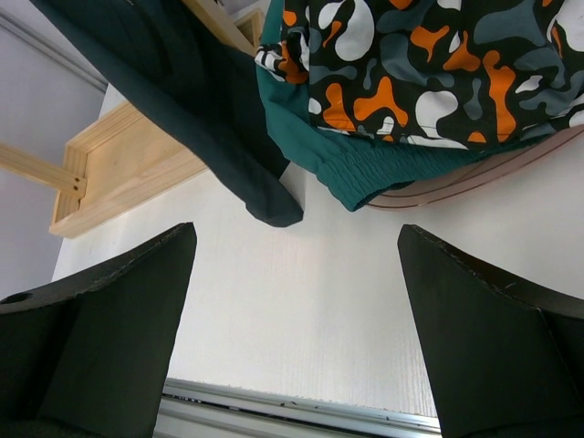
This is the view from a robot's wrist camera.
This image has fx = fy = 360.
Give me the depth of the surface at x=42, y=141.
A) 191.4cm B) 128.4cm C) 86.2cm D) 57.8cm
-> C
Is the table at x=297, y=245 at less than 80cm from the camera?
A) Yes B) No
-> A
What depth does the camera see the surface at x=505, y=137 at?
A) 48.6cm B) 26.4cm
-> B
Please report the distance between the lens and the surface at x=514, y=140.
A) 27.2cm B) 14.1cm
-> A
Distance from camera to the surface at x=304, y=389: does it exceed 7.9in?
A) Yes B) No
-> A
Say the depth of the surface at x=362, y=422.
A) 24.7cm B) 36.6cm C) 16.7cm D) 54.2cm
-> B
